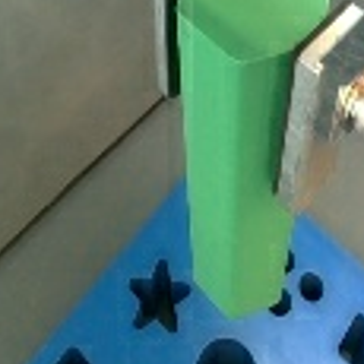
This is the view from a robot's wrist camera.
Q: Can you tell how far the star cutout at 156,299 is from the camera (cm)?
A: It's roughly 40.3 cm from the lens.
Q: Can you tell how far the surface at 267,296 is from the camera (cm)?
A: It's roughly 20.1 cm from the lens.
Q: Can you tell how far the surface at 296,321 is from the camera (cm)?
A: It's roughly 35.0 cm from the lens.
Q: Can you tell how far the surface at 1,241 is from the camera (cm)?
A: It's roughly 43.2 cm from the lens.
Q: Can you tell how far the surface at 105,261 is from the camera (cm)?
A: It's roughly 43.2 cm from the lens.
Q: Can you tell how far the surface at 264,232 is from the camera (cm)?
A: It's roughly 16.9 cm from the lens.
